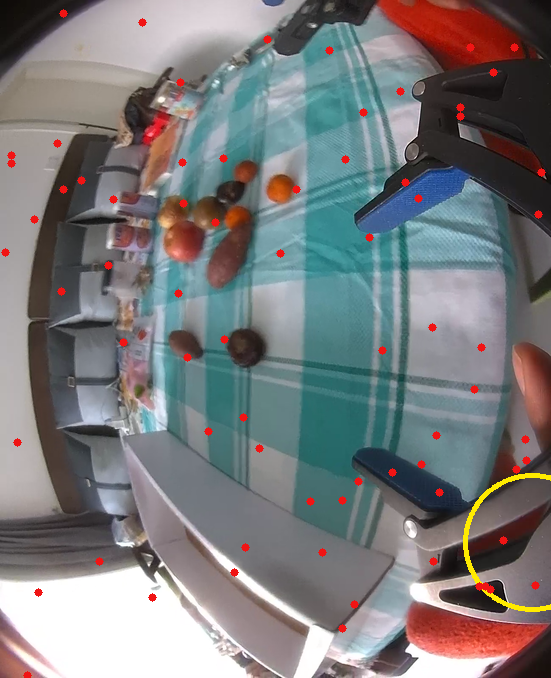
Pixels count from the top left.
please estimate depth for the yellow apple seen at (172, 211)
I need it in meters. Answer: ~0.398 meters.
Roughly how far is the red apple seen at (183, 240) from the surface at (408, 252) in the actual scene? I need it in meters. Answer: ~0.312 meters.
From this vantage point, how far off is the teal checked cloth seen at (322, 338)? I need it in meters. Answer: ~0.230 meters.
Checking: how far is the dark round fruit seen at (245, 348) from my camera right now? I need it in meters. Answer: ~0.275 meters.
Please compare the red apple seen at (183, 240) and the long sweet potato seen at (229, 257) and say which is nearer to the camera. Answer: The long sweet potato.
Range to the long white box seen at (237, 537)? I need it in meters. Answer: ~0.208 meters.
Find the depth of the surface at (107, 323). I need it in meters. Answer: ~1.190 meters.
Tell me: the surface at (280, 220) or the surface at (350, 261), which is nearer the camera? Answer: The surface at (350, 261).
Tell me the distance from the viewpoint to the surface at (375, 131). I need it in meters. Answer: ~0.176 meters.
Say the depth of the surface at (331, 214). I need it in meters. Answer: ~0.217 meters.
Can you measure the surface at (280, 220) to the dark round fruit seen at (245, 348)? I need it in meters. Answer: ~0.143 meters.
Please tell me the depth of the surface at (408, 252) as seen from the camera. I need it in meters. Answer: ~0.172 meters.
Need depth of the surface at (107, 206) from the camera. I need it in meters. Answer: ~1.075 meters.
